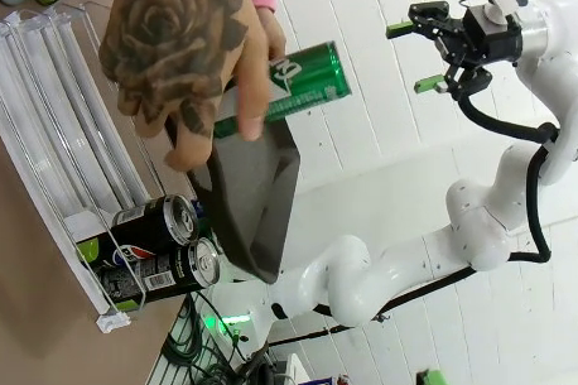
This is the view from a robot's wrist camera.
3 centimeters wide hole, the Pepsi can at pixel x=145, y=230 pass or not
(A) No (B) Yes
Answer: (A) No
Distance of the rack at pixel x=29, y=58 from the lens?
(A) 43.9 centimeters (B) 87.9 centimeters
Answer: (A) 43.9 centimeters
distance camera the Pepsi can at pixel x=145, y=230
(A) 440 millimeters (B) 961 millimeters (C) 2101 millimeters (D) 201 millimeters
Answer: (A) 440 millimeters
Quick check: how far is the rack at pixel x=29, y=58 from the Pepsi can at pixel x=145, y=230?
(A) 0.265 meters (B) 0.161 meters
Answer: (A) 0.265 meters
